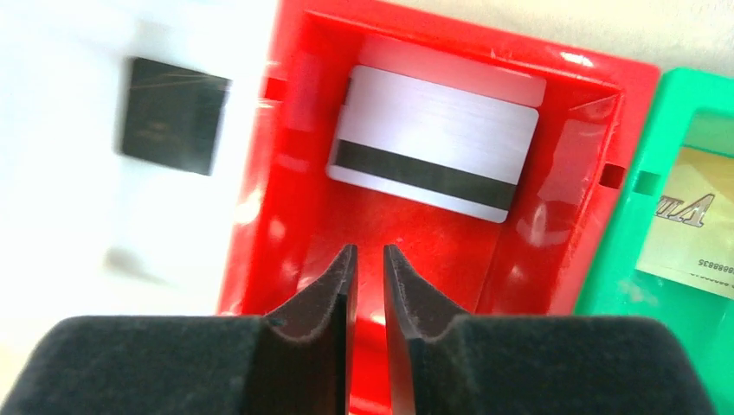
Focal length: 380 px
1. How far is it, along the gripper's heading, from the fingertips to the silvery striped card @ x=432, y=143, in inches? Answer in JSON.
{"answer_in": 2.1}
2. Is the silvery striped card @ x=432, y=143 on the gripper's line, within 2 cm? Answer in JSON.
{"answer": false}
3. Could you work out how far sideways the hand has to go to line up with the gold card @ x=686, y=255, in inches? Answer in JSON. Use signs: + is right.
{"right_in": 5.7}
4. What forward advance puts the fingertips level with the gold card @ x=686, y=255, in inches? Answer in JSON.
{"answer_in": 0.4}
